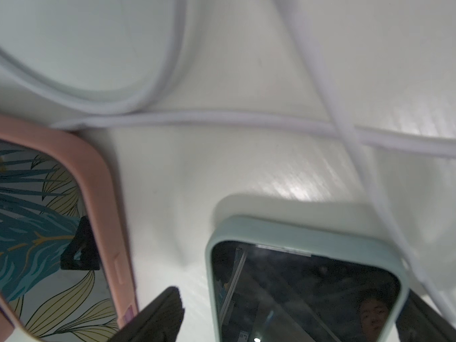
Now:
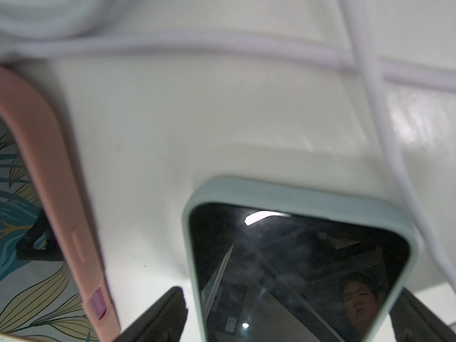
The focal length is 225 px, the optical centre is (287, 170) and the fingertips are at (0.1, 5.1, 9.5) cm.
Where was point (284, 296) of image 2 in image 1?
[292, 320]
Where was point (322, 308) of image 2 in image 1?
[333, 330]
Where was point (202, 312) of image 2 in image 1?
[219, 331]
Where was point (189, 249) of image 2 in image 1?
[210, 277]
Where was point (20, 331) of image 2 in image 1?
[47, 337]
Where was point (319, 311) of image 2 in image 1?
[332, 330]
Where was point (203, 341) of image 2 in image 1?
out of view
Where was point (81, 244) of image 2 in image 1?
[120, 269]
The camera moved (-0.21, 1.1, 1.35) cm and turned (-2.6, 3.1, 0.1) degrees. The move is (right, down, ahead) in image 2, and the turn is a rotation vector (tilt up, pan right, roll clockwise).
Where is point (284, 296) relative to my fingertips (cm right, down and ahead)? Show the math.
In image 1: (292, 320)
Lens distortion: small, but non-square pixels can throw off triangulation
Estimated depth ≈ 8.3 cm
Right of the camera ≈ -0.1 cm
Down from the camera ≈ 4.4 cm
Offset = (right, down, depth) - fingertips = (-0.1, 4.4, 8.3) - (0.1, 5.1, 9.5) = (-0.2, -0.7, -1.2) cm
Between the fingers? maybe
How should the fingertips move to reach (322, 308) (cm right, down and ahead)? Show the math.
In image 1: (333, 330)
Lens distortion: small
Corrected for the turn = (333, 330) rotated by (2.6, -3.1, -0.1) degrees = (320, 314)
Disparity in y = 314 - 308 = 6 px, too small to triangulate
Estimated depth ≈ 8.4 cm
Right of the camera ≈ 1.3 cm
Down from the camera ≈ 4.8 cm
Offset = (right, down, depth) - fingertips = (1.3, 4.8, 8.4) - (0.1, 5.1, 9.5) = (1.2, -0.3, -1.1) cm
Between the fingers? yes
